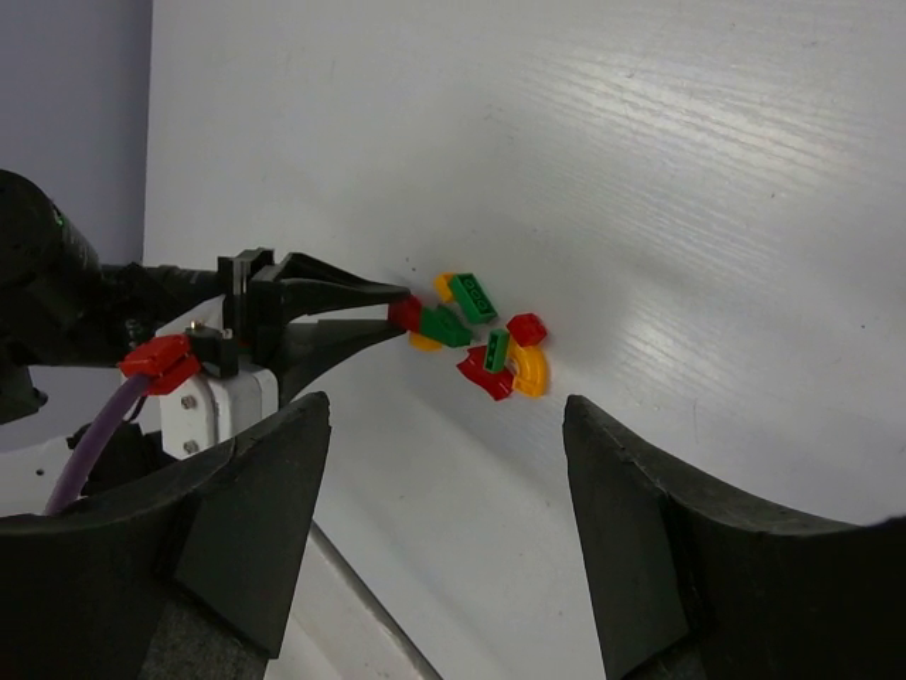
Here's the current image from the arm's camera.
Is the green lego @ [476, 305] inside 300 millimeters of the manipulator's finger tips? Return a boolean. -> True
